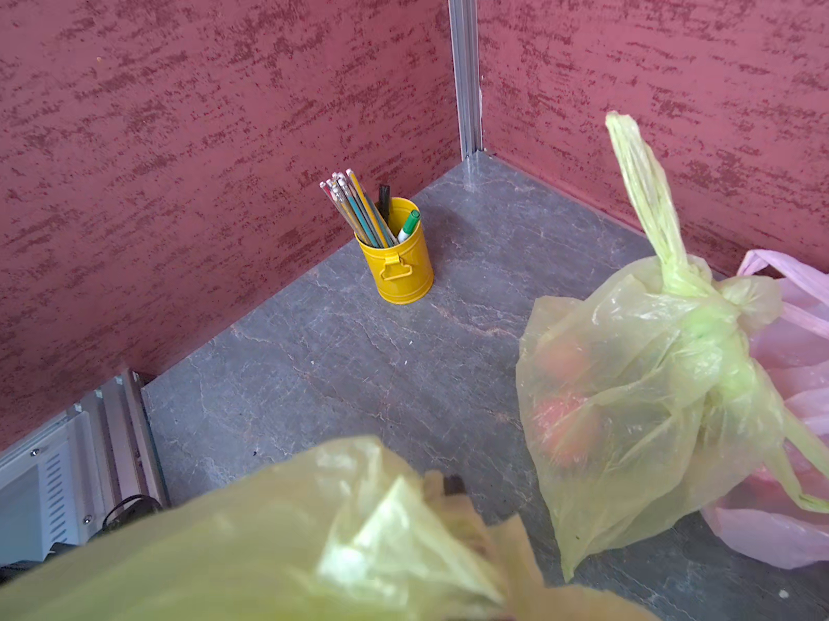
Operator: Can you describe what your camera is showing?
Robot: A grey marbled surface in a corner between reddish-pink patterned walls holds a yellow container of pencils and some plastic bags, with more yellow plastic close to the camera.
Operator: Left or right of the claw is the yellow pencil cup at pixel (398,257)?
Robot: Left.
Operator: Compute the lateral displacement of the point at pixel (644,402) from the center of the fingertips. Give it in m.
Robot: Right: 0.156 m.
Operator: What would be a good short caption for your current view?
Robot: Pencil holder and plastic bags in a corner
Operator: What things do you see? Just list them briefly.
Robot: Pencils, markers, a yellow container, plastic bags
